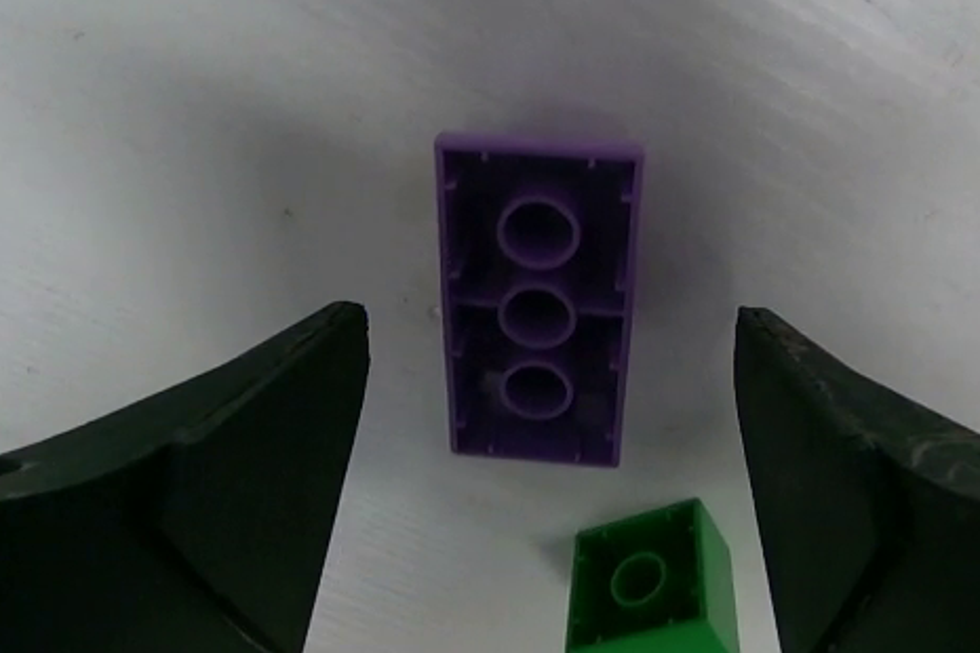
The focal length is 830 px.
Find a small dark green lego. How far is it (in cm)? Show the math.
Pixel: (650, 601)
Edges: (567, 622), (731, 583)
Apparent size = sqrt((731 - 567)^2 + (622 - 583)^2) = 169 px
Real size: about 3.6 cm
Depth = focal length * real size / apparent size = 830 * 3.6 / 169 = 17.7 cm
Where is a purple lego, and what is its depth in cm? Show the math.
Pixel: (538, 218)
Edges: (443, 295), (630, 305)
Apparent size = sqrt((630 - 443)^2 + (305 - 295)^2) = 187 px
Real size: about 3.1 cm
Depth = focal length * real size / apparent size = 830 * 3.1 / 187 = 13.8 cm
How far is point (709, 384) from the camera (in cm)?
17.1
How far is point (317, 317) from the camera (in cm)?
13.4
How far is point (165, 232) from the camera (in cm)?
16.3
